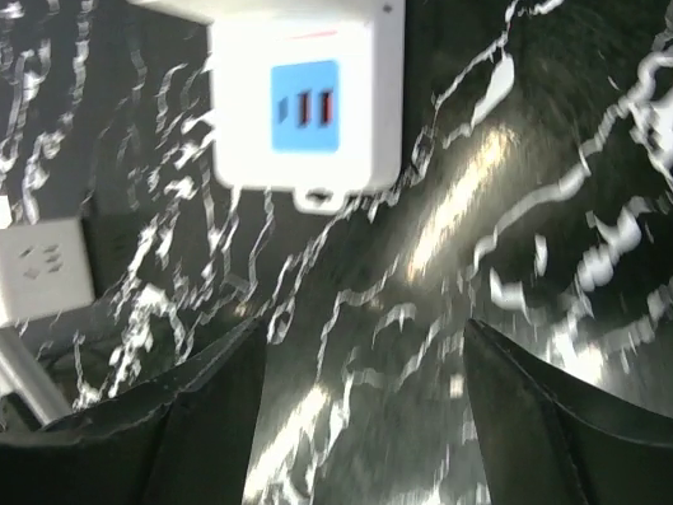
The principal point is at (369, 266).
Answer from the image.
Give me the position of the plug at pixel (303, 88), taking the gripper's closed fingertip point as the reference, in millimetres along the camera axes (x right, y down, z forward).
[-23, -87, 41]
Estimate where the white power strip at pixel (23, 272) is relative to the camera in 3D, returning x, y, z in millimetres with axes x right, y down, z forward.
[-211, 4, 301]
